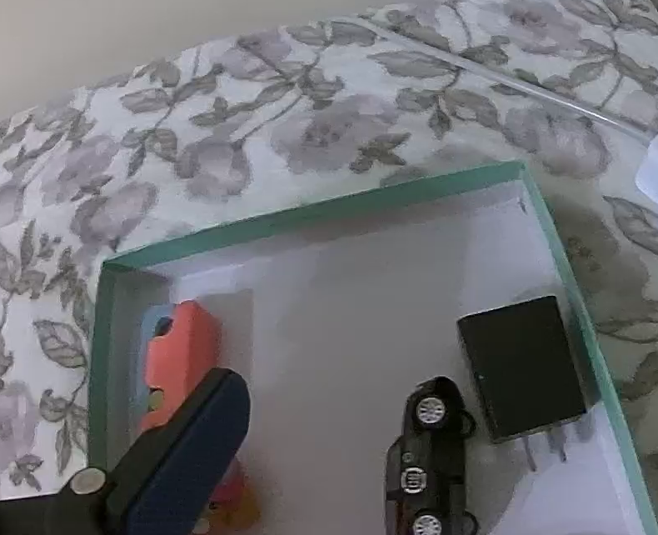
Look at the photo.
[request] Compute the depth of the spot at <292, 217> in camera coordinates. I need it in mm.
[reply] 255 mm
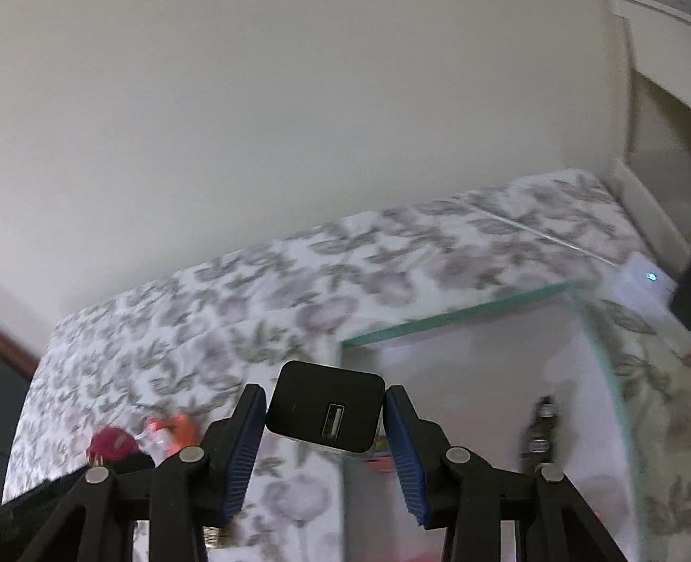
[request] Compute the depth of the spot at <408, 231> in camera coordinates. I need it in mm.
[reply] 410 mm
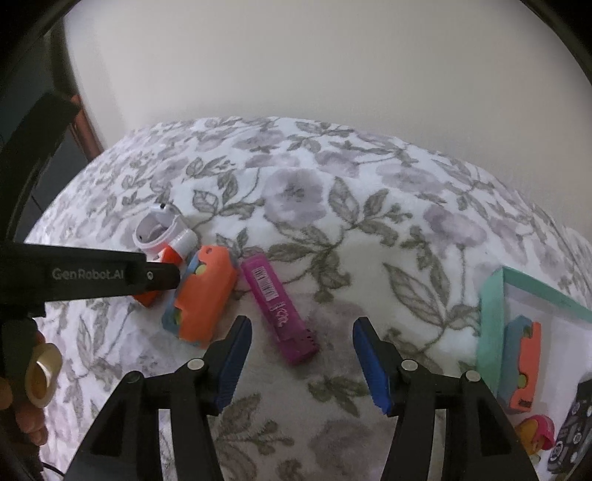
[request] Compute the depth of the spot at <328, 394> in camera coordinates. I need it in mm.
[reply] 116 mm
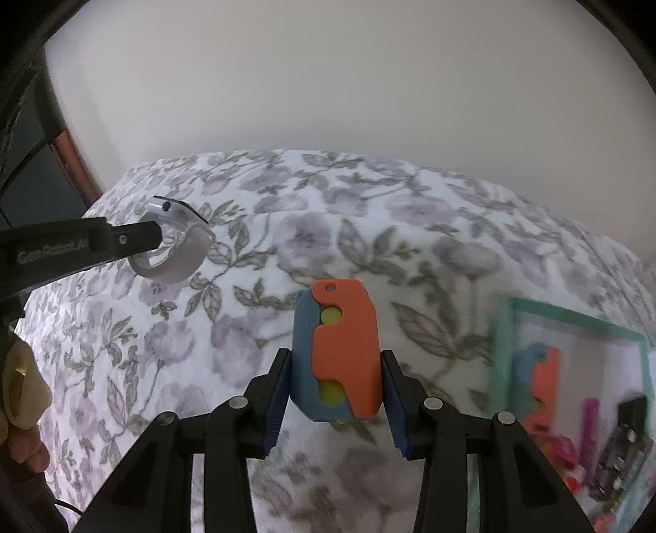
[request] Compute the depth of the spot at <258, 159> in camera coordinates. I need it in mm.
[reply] 366 mm
